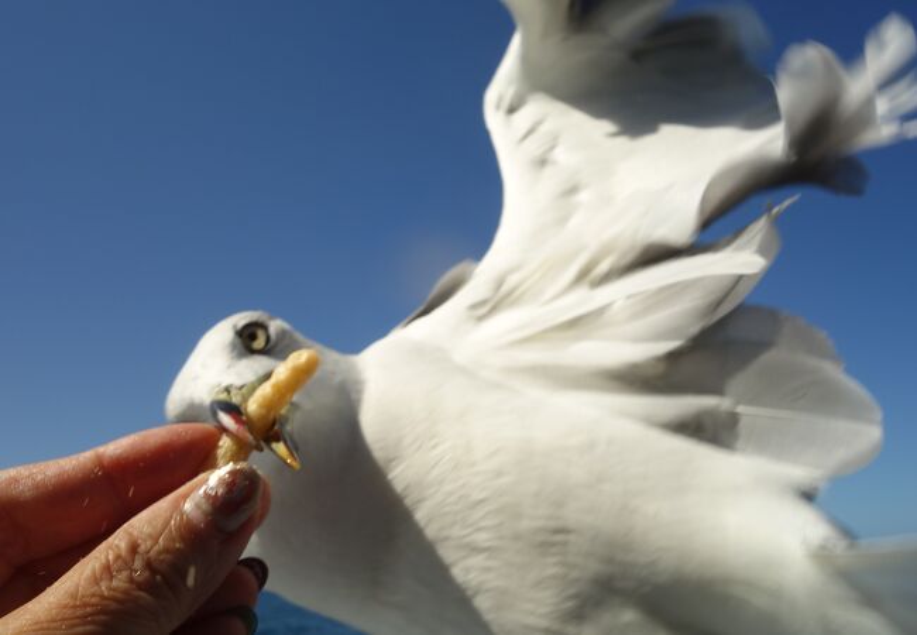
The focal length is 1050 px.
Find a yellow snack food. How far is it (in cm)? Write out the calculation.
Position in the image: (270, 409)
Edges: (222, 466), (311, 350)
Span in pixels = sqrt((311 - 222)**2 + (466 - 350)**2) = 146 px
Real span ~ 3.7 cm
Depth = focal length * real span / span in pixels = 1050 * 3.7 / 146 = 26.6 cm
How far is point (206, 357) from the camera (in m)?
0.29
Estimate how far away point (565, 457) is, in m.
0.29
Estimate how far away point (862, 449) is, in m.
0.30
